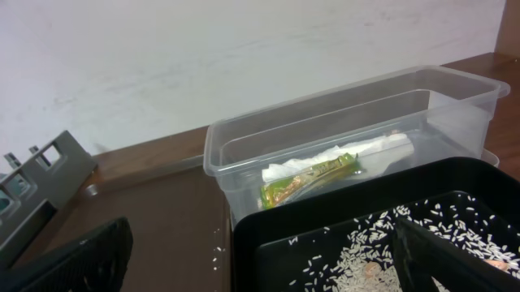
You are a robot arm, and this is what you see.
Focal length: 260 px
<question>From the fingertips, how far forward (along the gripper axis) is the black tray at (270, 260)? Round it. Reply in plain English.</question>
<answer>The forward distance from the fingertips along the tool axis to the black tray is 13 centimetres.</answer>
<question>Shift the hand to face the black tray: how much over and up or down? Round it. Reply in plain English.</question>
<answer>The gripper is lined up with the black tray once it moves 1 centimetre to the right and 16 centimetres down.</answer>
